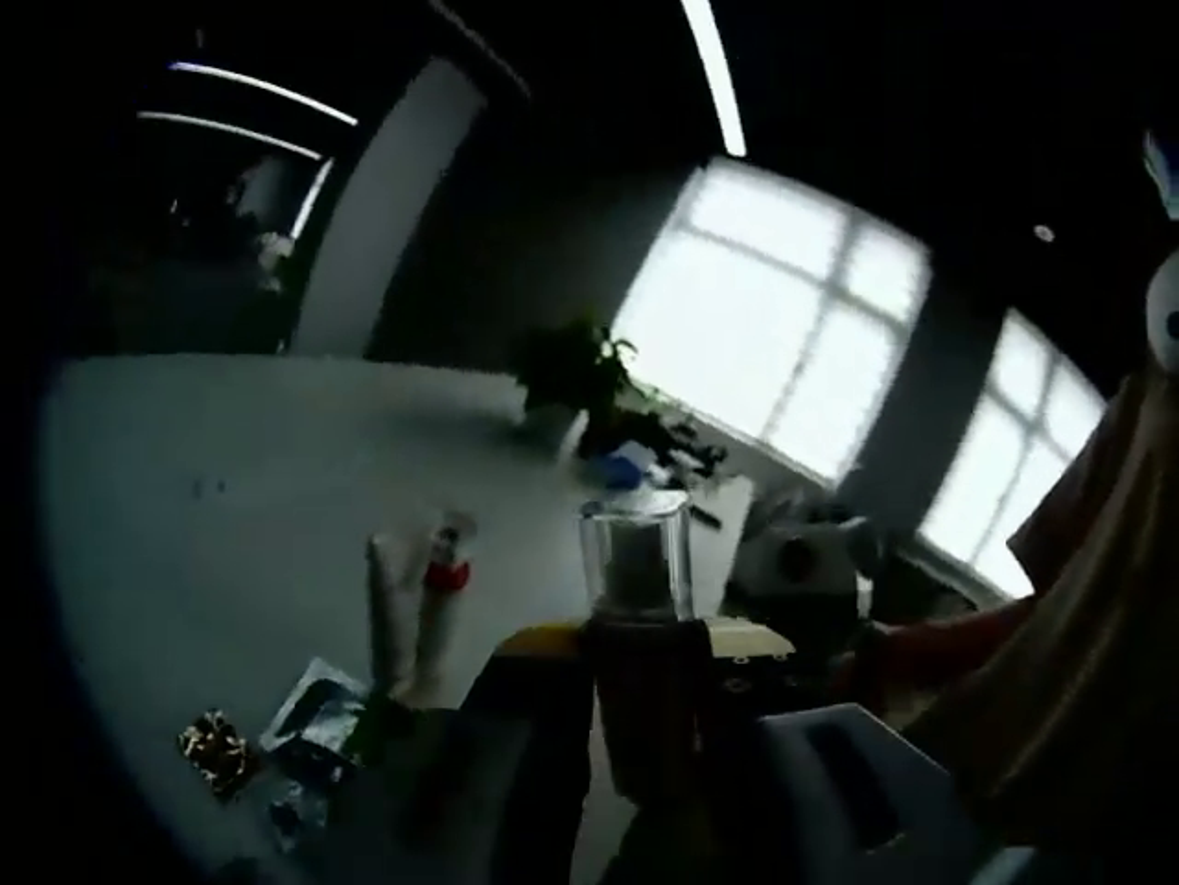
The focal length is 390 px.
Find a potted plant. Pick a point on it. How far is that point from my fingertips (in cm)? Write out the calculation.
Where the fingertips would meet: at (620, 604), depth ≈ 12.4 cm
Potted plant: at (571, 367), depth ≈ 97.8 cm
Forward = object depth − fingertip depth = 97.8 − 12.4 = 85.4 cm
Right of the fingertips ≈ -14.0 cm
Down from the fingertips ≈ -26.9 cm
Straight-line distance = √(forward² + right² + down²) = √(85.4² + (-14.0)² + (-26.9)²) = 90.6 cm
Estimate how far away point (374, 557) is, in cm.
18.9
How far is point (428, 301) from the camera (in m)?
2.65
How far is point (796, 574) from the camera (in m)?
0.22
